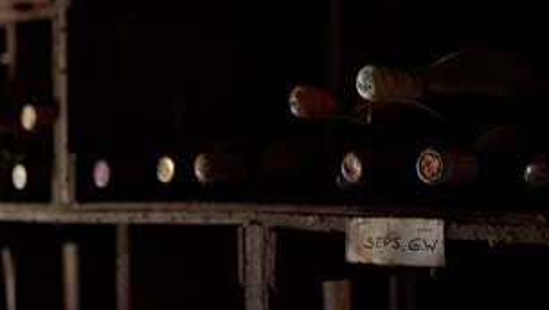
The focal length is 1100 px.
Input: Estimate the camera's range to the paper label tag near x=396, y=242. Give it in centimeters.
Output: 84.7
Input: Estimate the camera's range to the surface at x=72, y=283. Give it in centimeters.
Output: 164.4
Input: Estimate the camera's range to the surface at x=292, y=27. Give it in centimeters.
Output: 130.6
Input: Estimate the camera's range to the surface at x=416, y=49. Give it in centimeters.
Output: 111.7
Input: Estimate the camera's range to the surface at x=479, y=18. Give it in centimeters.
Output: 112.9
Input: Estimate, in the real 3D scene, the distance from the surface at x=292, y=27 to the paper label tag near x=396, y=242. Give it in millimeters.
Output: 525
